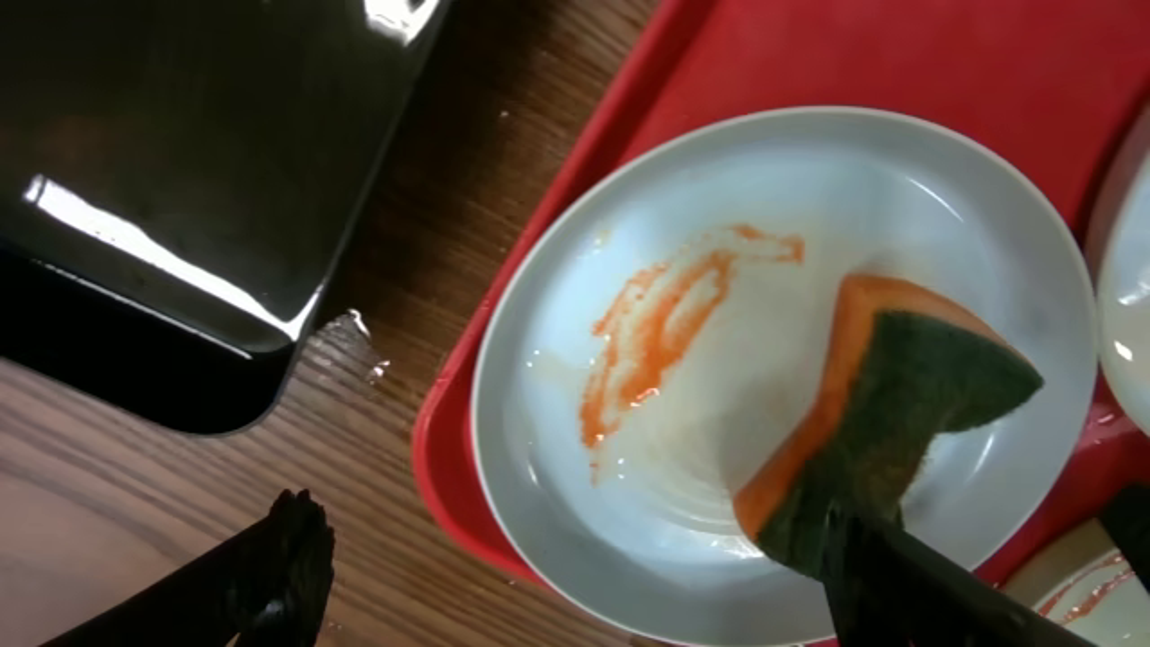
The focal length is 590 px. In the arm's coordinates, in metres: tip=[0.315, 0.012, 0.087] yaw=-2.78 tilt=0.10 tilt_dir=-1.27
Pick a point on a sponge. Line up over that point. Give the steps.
Sponge: pixel (924, 376)
Where the gripper would land: (571, 328)
Gap right in the image ≈ 0.094 m
Gap up in the image ≈ 0.000 m
Image right, in the arm's axes = (cos(yaw), sin(yaw)) = (cos(-2.78), sin(-2.78)) = (-0.935, -0.354)
Image up, in the arm's axes = (-sin(yaw), cos(yaw)) = (0.354, -0.935)
Move = gap right × image right + gap up × image up = 0.094 × (-0.935, -0.354) + 0.000 × (0.354, -0.935) = (-0.088, -0.033) m
Target = tip + move = (0.315, 0.012) + (-0.088, -0.033) = (0.227, -0.021) m
Length of the move = √((-0.088)² + (-0.033)²) = 0.094 m
Lined up to begin with (within 0.02 m)? 0.094 ≥ 0.02, so no
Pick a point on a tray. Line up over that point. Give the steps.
Tray: pixel (1019, 70)
Where the gripper would land: (571, 328)
Gap right in the image ≈ 0.122 m
Gap up in the image ≈ 0.077 m
Image right, in the arm's axes = (cos(yaw), sin(yaw)) = (cos(-2.78), sin(-2.78)) = (-0.935, -0.354)
Image up, in the arm's axes = (-sin(yaw), cos(yaw)) = (0.354, -0.935)
Move = gap right × image right + gap up × image up = 0.122 × (-0.935, -0.354) + 0.077 × (0.354, -0.935) = (-0.087, -0.115) m
Target = tip + move = (0.315, 0.012) + (-0.087, -0.115) = (0.228, -0.103) m
Length of the move = √((-0.087)² + (-0.115)²) = 0.144 m
Lined up to begin with (within 0.02 m)? 0.144 ≥ 0.02, so no
